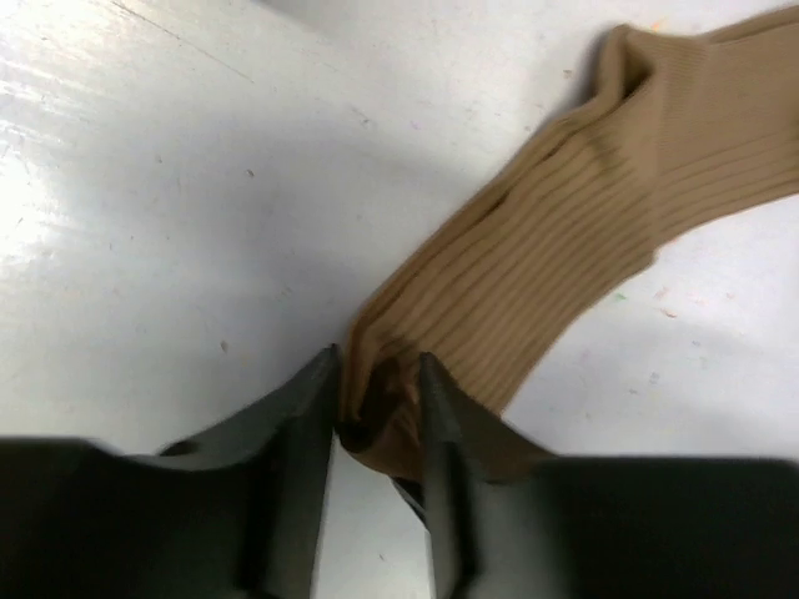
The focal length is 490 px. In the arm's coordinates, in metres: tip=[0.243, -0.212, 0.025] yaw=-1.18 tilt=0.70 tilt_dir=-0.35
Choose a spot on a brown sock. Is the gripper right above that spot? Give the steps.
Brown sock: pixel (683, 140)
Spot straight below the gripper: (361, 345)
Error right in the picture ≈ 0.142 m
Error up in the picture ≈ 0.061 m
Picture right, in the arm's axes = (cos(yaw), sin(yaw)) = (cos(-1.18), sin(-1.18)) = (0.381, -0.925)
Picture up, in the arm's axes = (-sin(yaw), cos(yaw)) = (0.925, 0.381)
Move = error right × picture right + error up × picture up = 0.142 × (0.381, -0.925) + 0.061 × (0.925, 0.381) = (0.111, -0.108) m
Goal = tip + move = (0.243, -0.212) + (0.111, -0.108) = (0.354, -0.320) m
Distance to move = √(0.111² + (-0.108)²) = 0.155 m
Lined up (within 0.02 m)? 0.155 ≥ 0.02, so no
